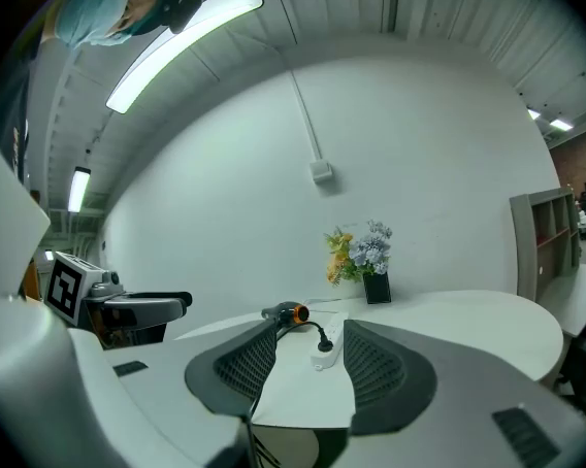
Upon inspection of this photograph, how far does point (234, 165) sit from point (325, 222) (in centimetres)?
63.2

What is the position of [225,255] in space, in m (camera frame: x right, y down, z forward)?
(-0.386, 0.118, 0.851)

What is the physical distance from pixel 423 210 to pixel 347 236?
0.41m

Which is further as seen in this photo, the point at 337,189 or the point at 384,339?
the point at 337,189

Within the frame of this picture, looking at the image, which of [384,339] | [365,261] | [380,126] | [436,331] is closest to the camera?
[384,339]

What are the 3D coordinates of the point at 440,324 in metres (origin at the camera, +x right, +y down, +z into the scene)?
(0.372, 0.229, 0.263)

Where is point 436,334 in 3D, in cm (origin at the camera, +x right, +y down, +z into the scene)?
(33.3, 23.4, 23.6)

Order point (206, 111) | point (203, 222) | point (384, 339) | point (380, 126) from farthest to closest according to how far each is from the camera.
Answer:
point (206, 111), point (203, 222), point (380, 126), point (384, 339)

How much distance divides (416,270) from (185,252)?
1.35m

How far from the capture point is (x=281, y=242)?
0.75 m

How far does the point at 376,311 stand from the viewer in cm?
45.4

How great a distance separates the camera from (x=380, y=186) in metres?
0.63

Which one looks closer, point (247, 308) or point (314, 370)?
point (314, 370)

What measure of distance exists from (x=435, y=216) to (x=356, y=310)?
555 mm

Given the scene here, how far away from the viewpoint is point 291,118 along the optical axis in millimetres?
779

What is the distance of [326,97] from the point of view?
28.63 inches

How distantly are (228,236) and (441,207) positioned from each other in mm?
1094

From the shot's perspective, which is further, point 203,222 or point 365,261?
point 203,222

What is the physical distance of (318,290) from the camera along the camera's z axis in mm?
690

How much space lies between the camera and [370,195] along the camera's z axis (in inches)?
25.24

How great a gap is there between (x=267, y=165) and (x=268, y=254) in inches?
18.44

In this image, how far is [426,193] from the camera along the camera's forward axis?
0.56 meters

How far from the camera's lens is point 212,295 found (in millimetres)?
875
